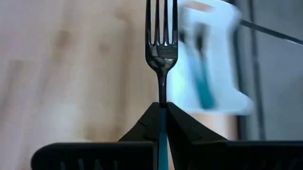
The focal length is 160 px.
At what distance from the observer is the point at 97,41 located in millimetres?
273

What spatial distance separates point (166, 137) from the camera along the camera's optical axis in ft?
0.303

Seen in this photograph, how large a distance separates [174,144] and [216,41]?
0.997 feet

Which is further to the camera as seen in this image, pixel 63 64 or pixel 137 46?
pixel 137 46

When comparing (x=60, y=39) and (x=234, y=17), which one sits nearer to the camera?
(x=60, y=39)

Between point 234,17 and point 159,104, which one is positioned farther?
point 234,17

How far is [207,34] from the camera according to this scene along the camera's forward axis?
0.328 m

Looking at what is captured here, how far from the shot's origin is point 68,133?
0.230m

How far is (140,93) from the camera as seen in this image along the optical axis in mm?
276

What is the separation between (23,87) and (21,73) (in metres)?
0.022

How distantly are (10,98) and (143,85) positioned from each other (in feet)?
0.648

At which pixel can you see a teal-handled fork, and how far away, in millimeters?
(162, 57), 107 millimeters

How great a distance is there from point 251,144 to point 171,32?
9.5cm

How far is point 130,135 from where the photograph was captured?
0.207 feet

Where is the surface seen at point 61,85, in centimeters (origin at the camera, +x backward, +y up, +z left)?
(-24.2, -0.1, 14.1)

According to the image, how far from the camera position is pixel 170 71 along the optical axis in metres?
0.297

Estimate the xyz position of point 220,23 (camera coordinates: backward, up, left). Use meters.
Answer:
(-0.307, 0.122, -0.137)

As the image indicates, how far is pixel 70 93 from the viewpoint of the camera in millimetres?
243
